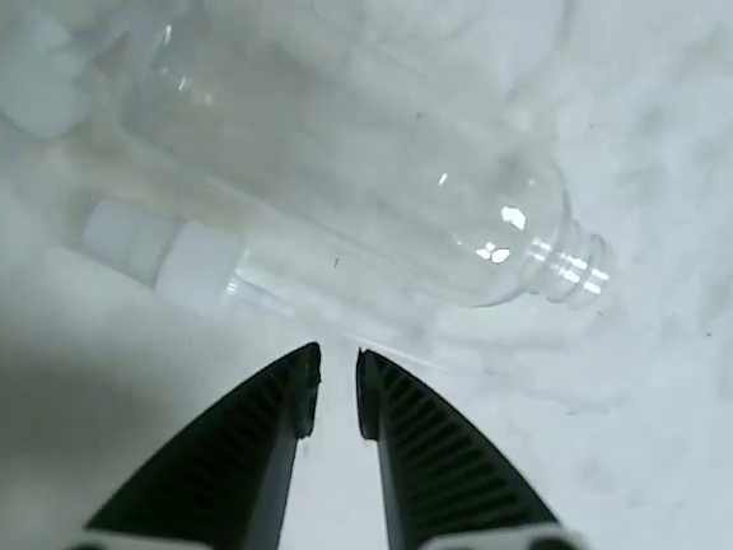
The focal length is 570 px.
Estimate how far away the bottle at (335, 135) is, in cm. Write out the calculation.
Actual size ≈ 14.8 cm
Edge pixels: (136, 33), (608, 275)
Size in pixels = √((608 - 136)² + (275 - 33)²) = 530 px
Distance from the camera = focal length · actual size / size in pixels = 570 · 14.8 / 530 = 15.9 cm
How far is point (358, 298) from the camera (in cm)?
17.2
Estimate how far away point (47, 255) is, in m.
0.16
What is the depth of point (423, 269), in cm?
17.1
